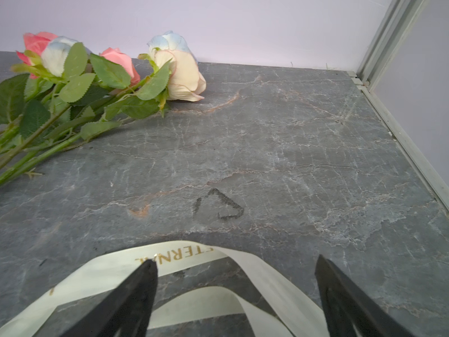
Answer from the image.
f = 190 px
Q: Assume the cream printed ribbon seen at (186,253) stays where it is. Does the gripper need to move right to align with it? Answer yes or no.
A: no
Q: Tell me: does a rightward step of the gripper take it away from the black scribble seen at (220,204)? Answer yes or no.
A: yes
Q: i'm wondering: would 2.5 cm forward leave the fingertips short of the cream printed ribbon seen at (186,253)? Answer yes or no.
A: yes
